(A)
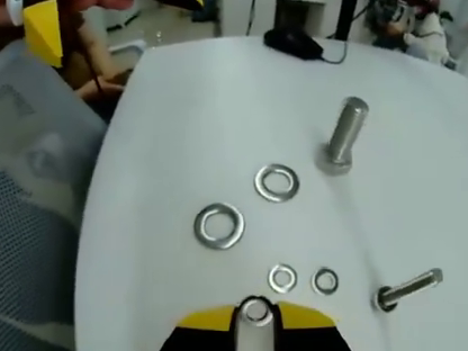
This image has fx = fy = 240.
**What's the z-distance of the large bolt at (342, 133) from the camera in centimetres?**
Around 16.7 cm.

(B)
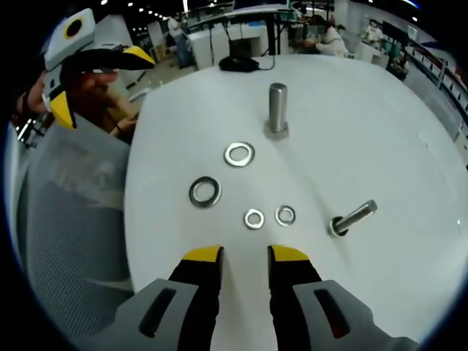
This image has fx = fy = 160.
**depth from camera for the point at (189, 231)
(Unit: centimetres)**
Depth: 14.0 cm.

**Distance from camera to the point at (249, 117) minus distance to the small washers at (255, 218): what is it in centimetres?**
About 7.3 cm further away.

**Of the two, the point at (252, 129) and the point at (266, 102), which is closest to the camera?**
The closer one is the point at (252, 129).

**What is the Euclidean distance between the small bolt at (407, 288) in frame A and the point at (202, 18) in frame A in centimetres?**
Close to 396.5 cm.

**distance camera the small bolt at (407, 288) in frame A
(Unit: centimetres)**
Depth: 9.7 cm.

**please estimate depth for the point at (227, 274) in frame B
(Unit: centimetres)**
I'd estimate 11.6 cm.

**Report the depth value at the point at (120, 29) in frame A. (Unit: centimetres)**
The point at (120, 29) in frame A sits about 349.8 cm away.

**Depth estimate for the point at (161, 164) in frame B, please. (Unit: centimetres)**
Roughly 18.9 cm.

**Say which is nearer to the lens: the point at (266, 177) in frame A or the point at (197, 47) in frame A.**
I'd say the point at (266, 177) in frame A.

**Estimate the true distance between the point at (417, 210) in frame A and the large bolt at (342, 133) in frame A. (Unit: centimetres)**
~10.3 cm

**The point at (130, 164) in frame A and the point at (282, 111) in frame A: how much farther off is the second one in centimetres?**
I'd say 4.0 cm.

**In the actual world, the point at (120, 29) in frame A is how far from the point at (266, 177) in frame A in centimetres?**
About 482.7 cm, straight-line.

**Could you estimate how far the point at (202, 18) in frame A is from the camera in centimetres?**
310.4 cm from the camera.

